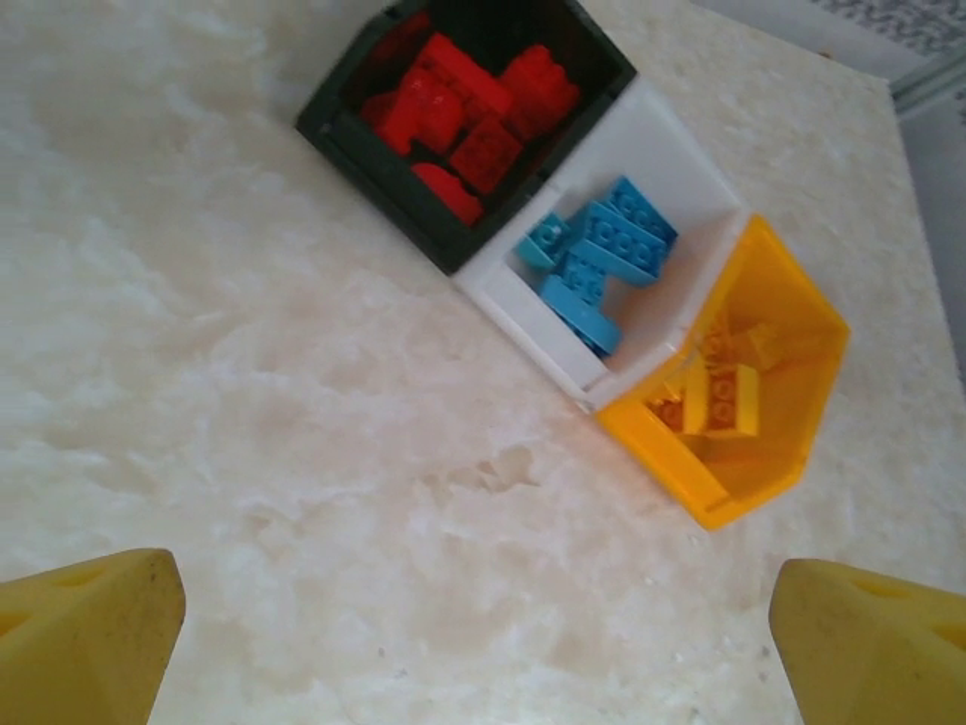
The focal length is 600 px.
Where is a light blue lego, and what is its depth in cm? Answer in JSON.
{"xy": [598, 333], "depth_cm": 37.8}
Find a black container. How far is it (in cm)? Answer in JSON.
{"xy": [491, 30], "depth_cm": 39.1}
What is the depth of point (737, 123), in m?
0.56
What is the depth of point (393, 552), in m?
0.32
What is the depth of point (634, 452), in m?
0.38
